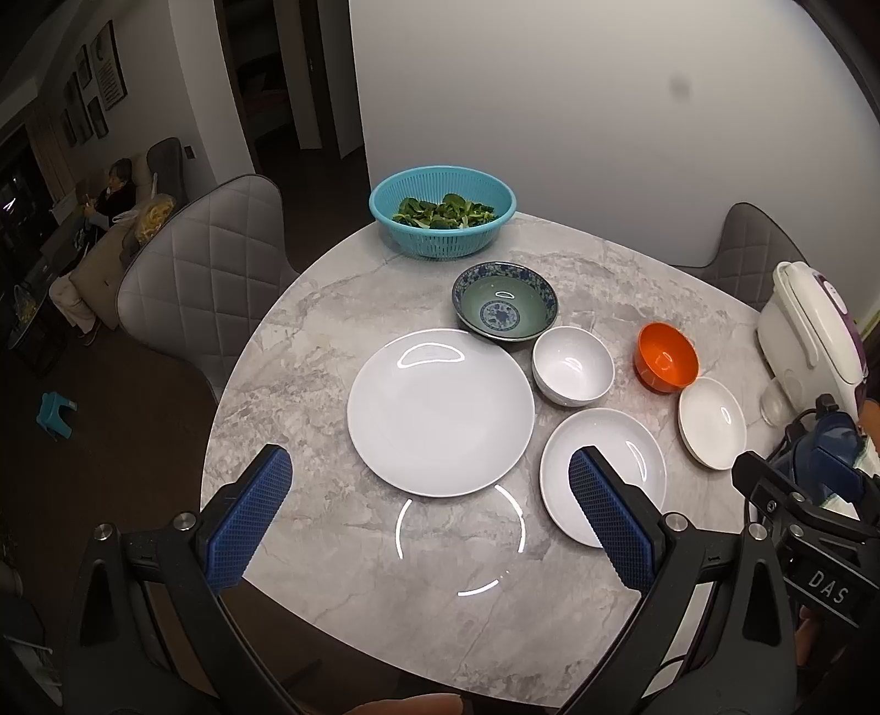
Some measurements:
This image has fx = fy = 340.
Which of these is tinier in real life, the orange bowl @ x=666, y=356 or the large white plate @ x=440, y=410?

the orange bowl

Horizontally, relative to the small white dish @ x=713, y=424, is the large white plate @ x=440, y=410 left or right in the picture?

left

Judging by the photo, is the large white plate @ x=440, y=410 more to the left or more to the right than the orange bowl @ x=666, y=356?

left

